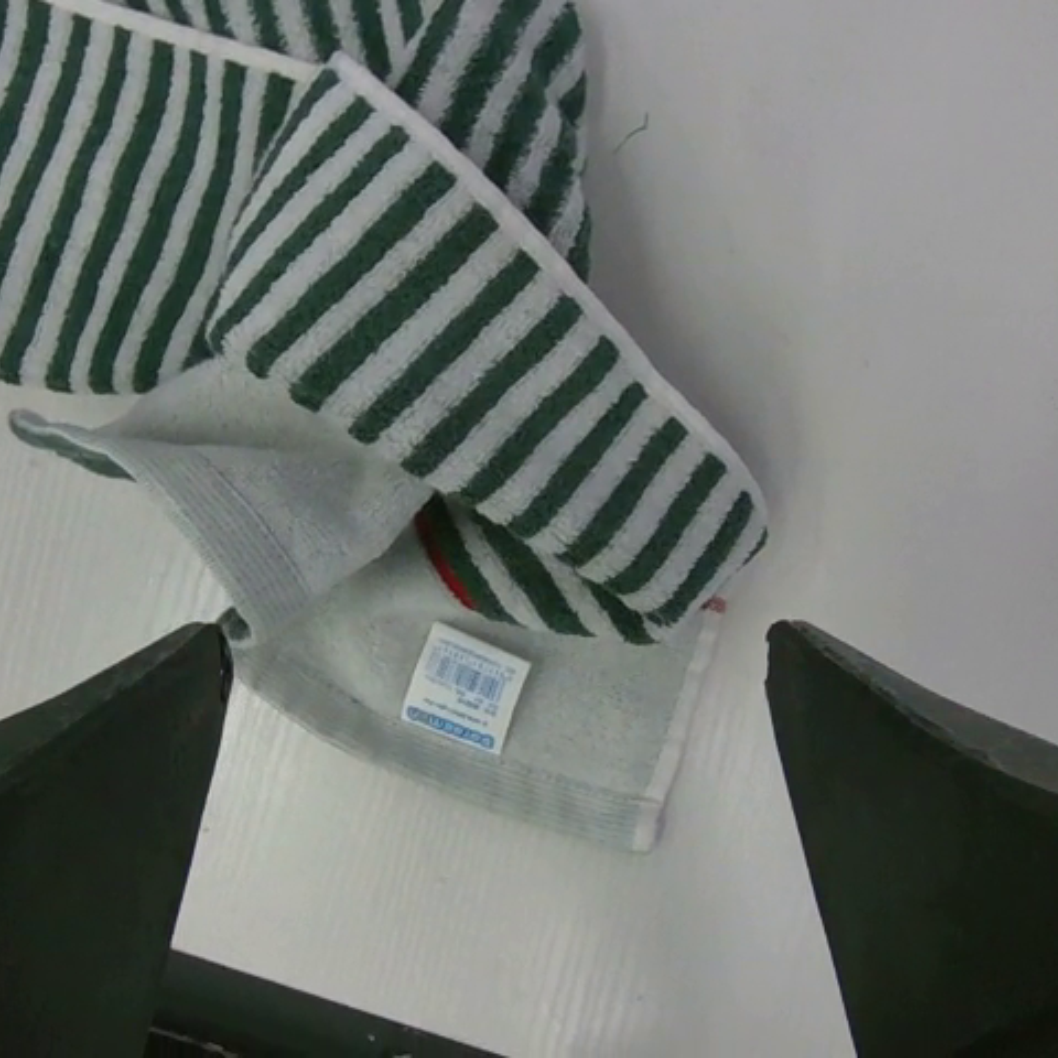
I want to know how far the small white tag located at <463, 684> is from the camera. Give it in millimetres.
316
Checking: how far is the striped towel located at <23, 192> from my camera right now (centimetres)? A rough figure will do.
32
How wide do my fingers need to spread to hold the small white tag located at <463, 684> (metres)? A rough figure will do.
0.03
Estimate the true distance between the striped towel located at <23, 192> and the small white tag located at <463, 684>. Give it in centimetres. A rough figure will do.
22
